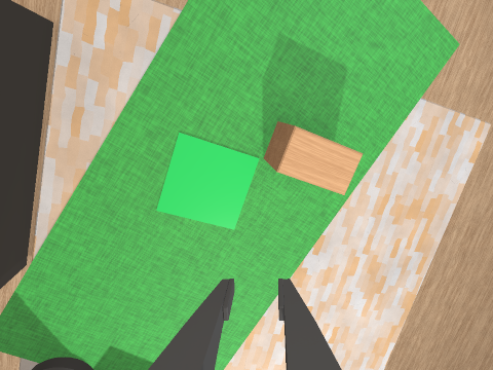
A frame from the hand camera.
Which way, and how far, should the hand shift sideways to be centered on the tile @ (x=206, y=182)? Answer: Looks like 0.079m to the left.
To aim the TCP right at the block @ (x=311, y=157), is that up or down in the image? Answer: Up from the camera's view.
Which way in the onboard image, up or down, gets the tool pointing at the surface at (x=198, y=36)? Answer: In the picture, up.
